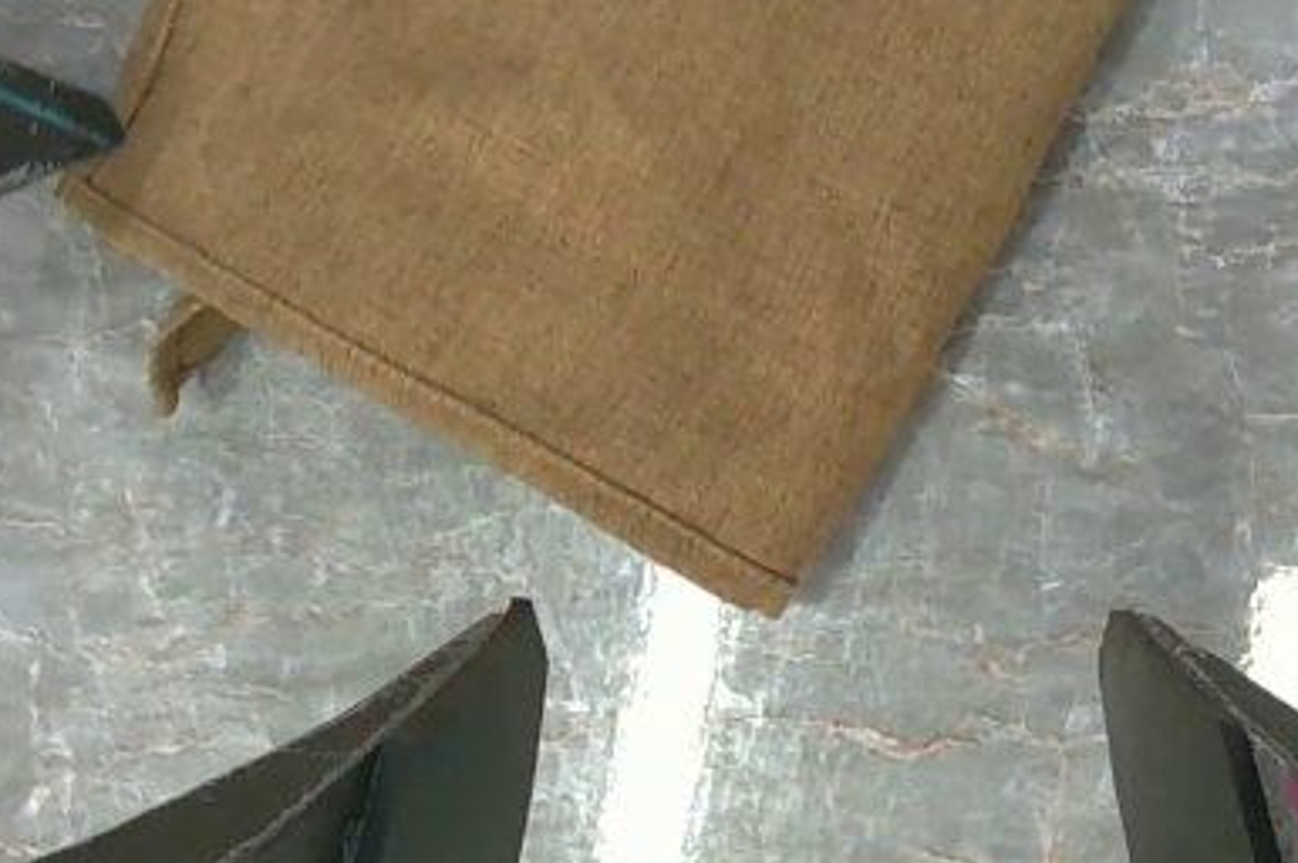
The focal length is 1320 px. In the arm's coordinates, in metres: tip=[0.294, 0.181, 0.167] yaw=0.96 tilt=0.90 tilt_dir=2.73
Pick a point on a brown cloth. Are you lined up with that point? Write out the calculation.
Brown cloth: at (628, 18)
Going straight down, the gripper lands at: (993, 562)
Offset right in the picture ≈ -0.084 m
Offset up in the picture ≈ 0.129 m
Picture right, in the arm's axes = (cos(yaw), sin(yaw)) = (cos(0.96), sin(0.96)) = (0.574, 0.819)
Picture up, in the arm's axes = (-sin(yaw), cos(yaw)) = (-0.819, 0.574)
Move = offset right * picture right + offset up * picture up = -0.084 * (0.574, 0.819) + 0.129 * (-0.819, 0.574) = (-0.154, 0.005) m
New position = tip + move = (0.294, 0.181) + (-0.154, 0.005) = (0.140, 0.186) m
Distance to move = sqrt((-0.154)^2 + 0.005^2) = 0.154 m
Lined up (within 0.02 m)? 0.154 >= 0.02, so no
